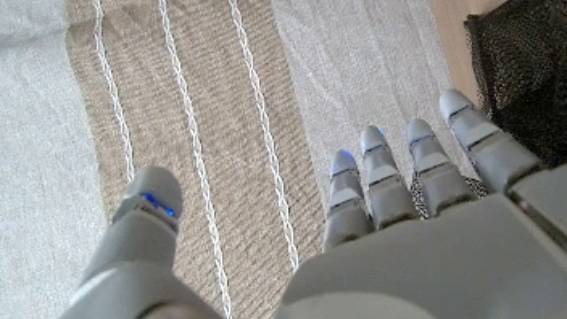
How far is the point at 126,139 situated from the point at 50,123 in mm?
130

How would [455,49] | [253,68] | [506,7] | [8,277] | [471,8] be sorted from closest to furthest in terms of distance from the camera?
1. [506,7]
2. [471,8]
3. [455,49]
4. [253,68]
5. [8,277]

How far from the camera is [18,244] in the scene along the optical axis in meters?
0.64

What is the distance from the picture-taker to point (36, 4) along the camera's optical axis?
65.3cm

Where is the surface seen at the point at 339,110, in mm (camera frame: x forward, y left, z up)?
(506, -82, 65)

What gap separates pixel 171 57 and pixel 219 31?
8.2 cm

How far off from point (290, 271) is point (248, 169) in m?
0.14

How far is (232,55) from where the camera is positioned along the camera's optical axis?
21.64 inches

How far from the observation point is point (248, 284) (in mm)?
531

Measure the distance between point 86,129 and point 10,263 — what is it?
21.9cm

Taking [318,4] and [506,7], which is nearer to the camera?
[506,7]

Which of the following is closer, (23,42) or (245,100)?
(245,100)

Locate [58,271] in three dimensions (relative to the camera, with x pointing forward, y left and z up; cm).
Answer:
(62.0, 32.5, -15.0)

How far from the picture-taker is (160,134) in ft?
1.90

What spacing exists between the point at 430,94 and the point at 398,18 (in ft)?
0.37

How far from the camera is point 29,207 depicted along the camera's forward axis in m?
0.64

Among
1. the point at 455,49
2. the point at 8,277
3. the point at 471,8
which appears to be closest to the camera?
the point at 471,8

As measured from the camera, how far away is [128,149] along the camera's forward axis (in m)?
0.59

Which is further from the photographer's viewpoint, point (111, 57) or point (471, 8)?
point (111, 57)

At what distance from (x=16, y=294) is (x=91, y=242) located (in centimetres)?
13.7

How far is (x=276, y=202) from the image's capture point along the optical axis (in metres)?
0.53

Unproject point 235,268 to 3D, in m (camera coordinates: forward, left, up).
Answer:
(0.538, 0.061, -0.139)

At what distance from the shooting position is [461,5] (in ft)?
1.11
